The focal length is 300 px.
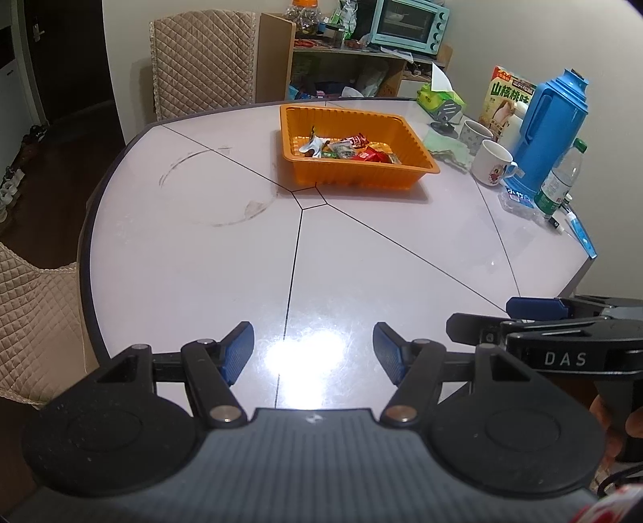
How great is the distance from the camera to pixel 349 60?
1445mm

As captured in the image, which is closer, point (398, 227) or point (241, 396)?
point (241, 396)

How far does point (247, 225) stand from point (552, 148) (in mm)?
693

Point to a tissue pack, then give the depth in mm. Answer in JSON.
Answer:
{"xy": [440, 96], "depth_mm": 756}

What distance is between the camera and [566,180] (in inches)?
18.09

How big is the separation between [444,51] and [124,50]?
161.6 cm

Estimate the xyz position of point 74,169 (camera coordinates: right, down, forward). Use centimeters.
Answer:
(-170.2, -59.8, 155.1)

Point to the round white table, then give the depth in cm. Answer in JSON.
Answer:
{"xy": [193, 262], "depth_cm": 38.7}

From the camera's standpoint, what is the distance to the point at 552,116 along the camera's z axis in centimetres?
46.2

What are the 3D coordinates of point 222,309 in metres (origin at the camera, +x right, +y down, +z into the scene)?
(-0.112, 0.067, 0.353)

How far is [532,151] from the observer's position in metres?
0.548

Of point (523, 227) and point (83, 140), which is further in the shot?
point (83, 140)

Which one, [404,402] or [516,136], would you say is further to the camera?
[516,136]

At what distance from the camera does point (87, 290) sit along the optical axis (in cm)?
33.0

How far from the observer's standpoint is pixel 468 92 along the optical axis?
4.064ft

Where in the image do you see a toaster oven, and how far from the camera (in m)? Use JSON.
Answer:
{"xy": [409, 22], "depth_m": 1.115}

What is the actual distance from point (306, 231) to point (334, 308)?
13.2 cm

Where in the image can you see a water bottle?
[560, 183]

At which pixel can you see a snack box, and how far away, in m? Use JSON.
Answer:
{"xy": [508, 100], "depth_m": 0.657}

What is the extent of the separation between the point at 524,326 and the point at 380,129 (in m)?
0.587

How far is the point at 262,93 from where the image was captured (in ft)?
4.415

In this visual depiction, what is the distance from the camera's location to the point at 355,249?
1.438 feet

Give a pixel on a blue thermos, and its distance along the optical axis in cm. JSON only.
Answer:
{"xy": [553, 128], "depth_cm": 47.8}
